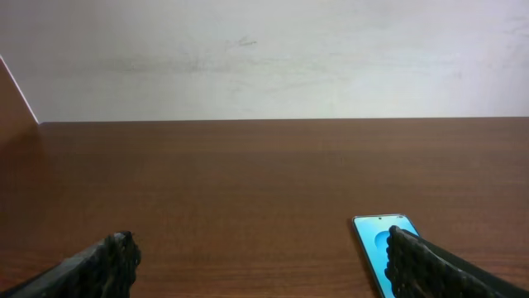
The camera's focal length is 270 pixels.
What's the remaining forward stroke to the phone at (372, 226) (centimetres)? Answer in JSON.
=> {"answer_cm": 17.7}
